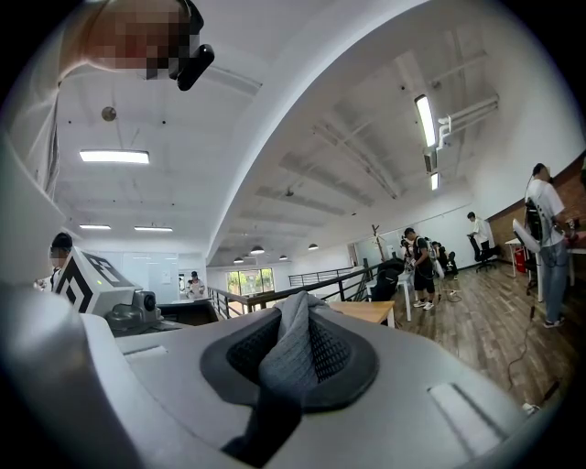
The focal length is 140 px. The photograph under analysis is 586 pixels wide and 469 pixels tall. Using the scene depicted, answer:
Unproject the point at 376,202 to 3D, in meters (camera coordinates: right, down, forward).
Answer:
(3.539, -1.484, 5.257)

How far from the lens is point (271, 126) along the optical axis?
87.3 cm

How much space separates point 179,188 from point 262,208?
8.821ft

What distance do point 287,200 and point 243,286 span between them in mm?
4846

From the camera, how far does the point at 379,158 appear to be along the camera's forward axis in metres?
2.803

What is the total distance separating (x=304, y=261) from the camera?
7.244 metres

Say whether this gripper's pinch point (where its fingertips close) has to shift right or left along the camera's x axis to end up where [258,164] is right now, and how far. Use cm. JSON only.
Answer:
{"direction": "left", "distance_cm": 29.4}

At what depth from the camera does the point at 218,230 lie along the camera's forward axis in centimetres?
249.0

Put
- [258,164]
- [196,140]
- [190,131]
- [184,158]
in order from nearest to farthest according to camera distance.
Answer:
[258,164]
[190,131]
[196,140]
[184,158]

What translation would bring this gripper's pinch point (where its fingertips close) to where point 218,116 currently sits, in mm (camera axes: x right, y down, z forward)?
(-1214, -2037, 1567)

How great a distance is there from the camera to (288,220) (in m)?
5.821

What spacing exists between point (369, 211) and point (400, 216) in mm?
1310

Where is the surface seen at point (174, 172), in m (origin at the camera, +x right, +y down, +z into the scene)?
(-2.785, -1.536, 2.490)

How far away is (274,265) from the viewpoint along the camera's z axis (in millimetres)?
7178

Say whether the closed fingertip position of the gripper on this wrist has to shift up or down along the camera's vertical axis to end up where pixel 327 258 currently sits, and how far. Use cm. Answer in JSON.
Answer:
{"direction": "down", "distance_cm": 94.2}

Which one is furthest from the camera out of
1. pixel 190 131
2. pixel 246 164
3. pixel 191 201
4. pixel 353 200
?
pixel 353 200

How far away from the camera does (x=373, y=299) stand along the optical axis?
1346 mm

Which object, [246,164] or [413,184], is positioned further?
[413,184]

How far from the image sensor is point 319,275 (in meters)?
6.534

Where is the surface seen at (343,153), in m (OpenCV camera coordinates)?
(1.064, -1.774, 2.551)

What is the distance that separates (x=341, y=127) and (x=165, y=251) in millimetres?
6532

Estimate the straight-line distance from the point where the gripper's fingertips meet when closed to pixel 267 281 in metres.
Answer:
7.508

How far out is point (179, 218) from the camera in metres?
4.446

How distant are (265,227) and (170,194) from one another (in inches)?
149.43

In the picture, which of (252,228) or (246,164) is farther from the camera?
(252,228)

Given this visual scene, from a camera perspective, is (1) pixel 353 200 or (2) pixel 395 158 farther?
(1) pixel 353 200

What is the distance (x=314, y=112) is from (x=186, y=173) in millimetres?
3371
